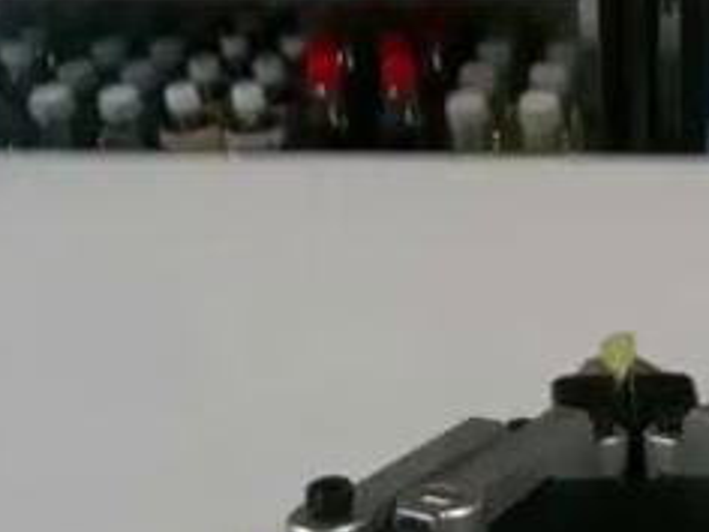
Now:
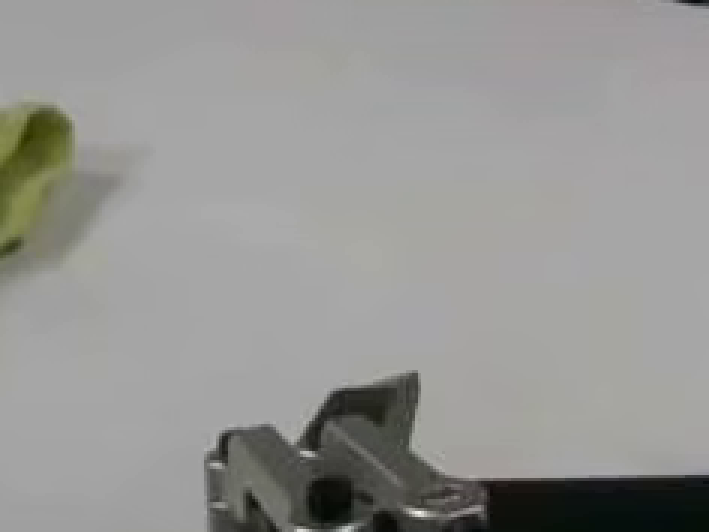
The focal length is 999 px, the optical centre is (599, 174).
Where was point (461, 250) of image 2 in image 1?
out of view
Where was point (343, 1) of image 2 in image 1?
[323, 278]
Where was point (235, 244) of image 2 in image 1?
out of view
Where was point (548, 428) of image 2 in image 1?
out of view
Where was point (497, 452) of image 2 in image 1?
out of view
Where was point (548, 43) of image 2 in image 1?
out of view
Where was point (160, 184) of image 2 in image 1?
out of view
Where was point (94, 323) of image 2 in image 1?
out of view
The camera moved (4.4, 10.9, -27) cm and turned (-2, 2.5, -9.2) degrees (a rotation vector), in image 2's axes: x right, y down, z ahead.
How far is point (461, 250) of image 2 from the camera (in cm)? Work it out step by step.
Same point in image 1: out of view, so can't triangulate
Depth ≈ 40.6 cm
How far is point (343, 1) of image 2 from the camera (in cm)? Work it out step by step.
Same point in image 1: (323, 278)
Lens distortion: small
Without the rotation = (323, 278) rotated by (2, -2.5, 9.2) degrees = (266, 195)
Shift in y = 195 - 1 = 194 px
Pixels from centre = 195 - 174 = 21 px
Depth = (focal length * move down - pixels from centre * move ahead) / shift = (999 * 10.9 - 21 * (-27)) / 194 = (10889.1 - (-567)) / 194 = 11456.1 / 194 = 59.1 cm
